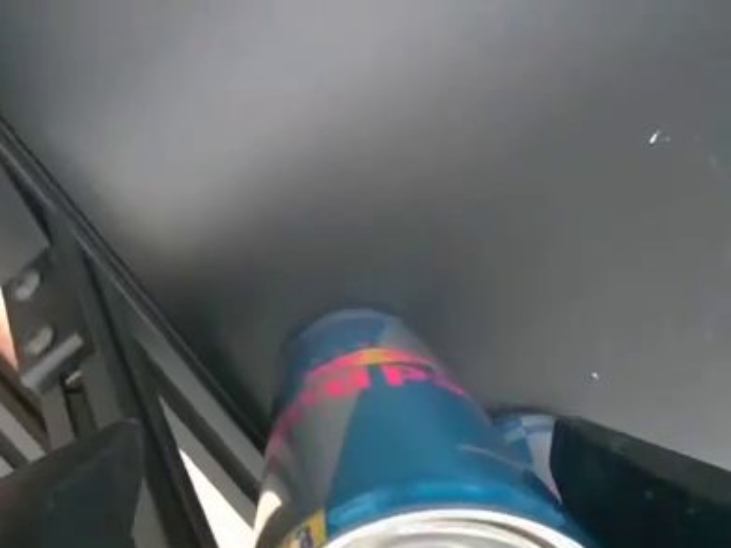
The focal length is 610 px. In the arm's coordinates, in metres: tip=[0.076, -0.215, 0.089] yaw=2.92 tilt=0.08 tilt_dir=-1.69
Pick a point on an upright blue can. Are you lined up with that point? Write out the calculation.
Upright blue can: pixel (405, 504)
Where the gripper would land: (344, 447)
Gap right in the picture ≈ 0.005 m
Gap up in the picture ≈ 0.006 m, ignoring height (the point only appears below the landing spot because of the viewpoint)
Picture right, in the arm's axes = (cos(yaw), sin(yaw)) = (cos(2.92), sin(2.92)) = (-0.976, 0.220)
Picture up, in the arm's axes = (-sin(yaw), cos(yaw)) = (-0.220, -0.976)
Move = gap right * picture right + gap up * picture up = 0.005 * (-0.976, 0.220) + 0.006 * (-0.220, -0.976) = (-0.006, -0.005) m
Goal = tip + move = (0.076, -0.215) + (-0.006, -0.005) = (0.070, -0.220) m
Distance to move = sqrt((-0.006)^2 + (-0.005)^2) = 0.008 m
Lined up (within 0.02 m)? 0.008 < 0.02, so yes
